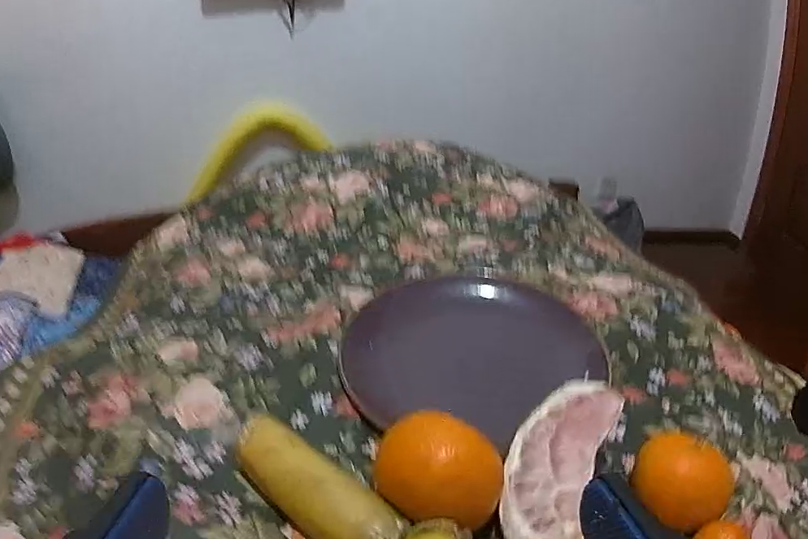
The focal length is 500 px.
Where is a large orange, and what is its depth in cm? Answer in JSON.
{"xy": [435, 465], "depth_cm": 21.9}
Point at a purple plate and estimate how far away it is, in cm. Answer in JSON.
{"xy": [471, 348], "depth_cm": 37.3}
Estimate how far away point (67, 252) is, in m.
0.850
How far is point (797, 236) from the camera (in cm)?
154.5
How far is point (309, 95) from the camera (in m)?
1.388
